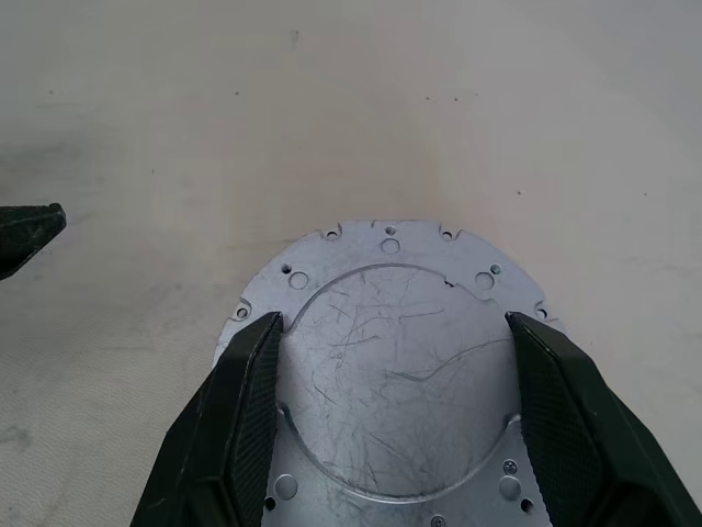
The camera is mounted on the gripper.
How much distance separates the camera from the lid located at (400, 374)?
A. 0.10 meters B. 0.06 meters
A.

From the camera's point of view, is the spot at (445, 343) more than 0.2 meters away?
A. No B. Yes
A.

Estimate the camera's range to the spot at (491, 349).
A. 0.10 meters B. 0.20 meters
A.

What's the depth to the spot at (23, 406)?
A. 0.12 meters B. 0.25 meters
A.

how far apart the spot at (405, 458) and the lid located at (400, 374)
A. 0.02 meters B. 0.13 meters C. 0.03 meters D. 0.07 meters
A.

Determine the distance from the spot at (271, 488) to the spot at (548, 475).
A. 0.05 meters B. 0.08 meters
A.

